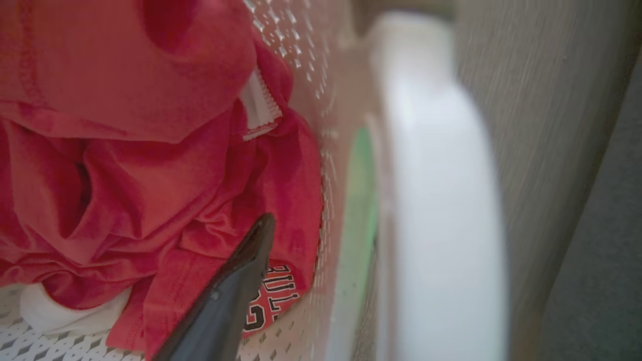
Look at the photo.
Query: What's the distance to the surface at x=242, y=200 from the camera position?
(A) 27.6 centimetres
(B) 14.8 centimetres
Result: B
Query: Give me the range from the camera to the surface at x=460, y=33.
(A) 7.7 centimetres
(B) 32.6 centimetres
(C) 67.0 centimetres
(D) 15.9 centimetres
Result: D
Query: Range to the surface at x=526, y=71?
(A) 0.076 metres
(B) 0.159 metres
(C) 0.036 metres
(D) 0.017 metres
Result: B
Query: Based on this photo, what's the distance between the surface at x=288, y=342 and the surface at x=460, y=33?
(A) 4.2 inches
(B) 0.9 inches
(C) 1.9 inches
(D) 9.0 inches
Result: D
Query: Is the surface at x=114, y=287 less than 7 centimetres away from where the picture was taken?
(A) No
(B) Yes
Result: A
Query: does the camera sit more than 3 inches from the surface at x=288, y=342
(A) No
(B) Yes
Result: B
